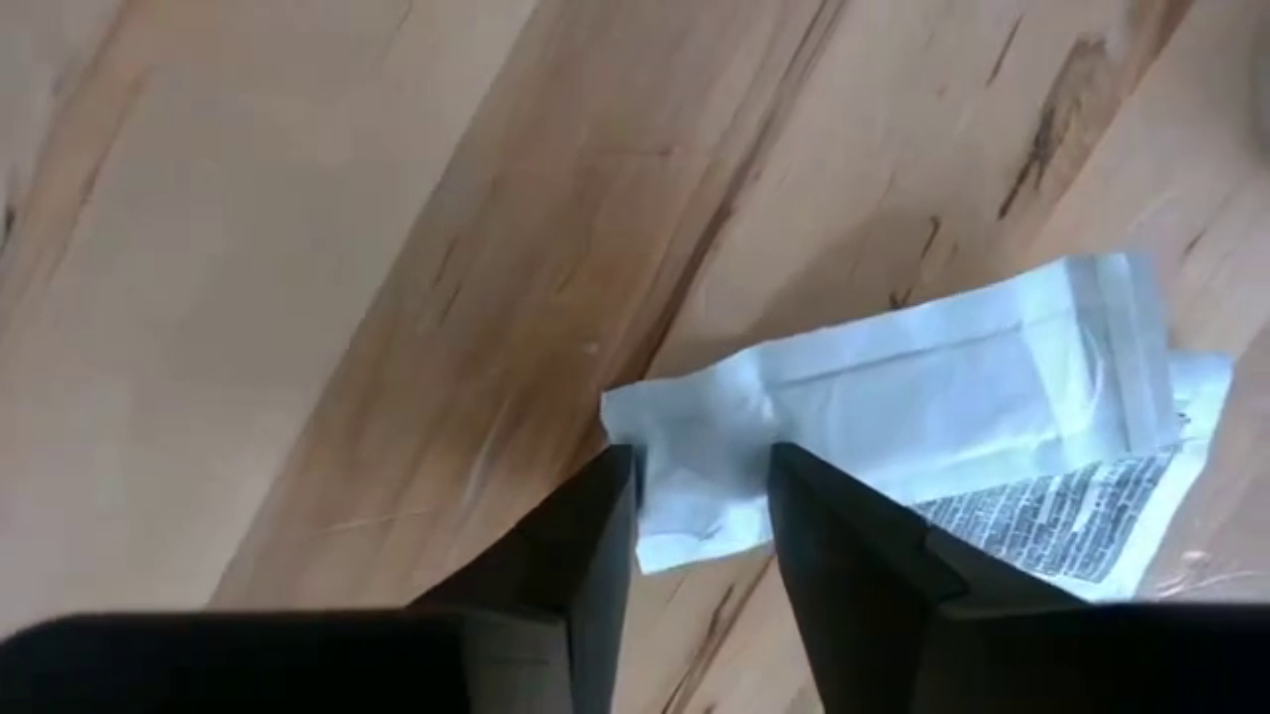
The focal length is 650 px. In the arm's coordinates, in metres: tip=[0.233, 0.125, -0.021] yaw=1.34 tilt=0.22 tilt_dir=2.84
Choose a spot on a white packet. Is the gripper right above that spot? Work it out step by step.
White packet: at (989, 387)
Going straight down, the gripper lands at: (708, 468)
Offset right in the image ~ 0.043 m
Offset up in the image ~ 0.014 m
Image right, in the arm's axes = (cos(yaw), sin(yaw)) = (cos(1.34), sin(1.34)) = (0.229, 0.973)
Image up, in the arm's axes = (-sin(yaw), cos(yaw)) = (-0.973, 0.229)
Move = offset right * image right + offset up * image up = 0.043 * (0.229, 0.973) + 0.014 * (-0.973, 0.229) = (-0.004, 0.045) m
Goal = tip + move = (0.233, 0.125) + (-0.004, 0.045) = (0.229, 0.170) m
Length of the move = sqrt((-0.004)**2 + 0.045**2) = 0.045 m
Lined up (within 0.02 m)? 0.045 >= 0.02, so no
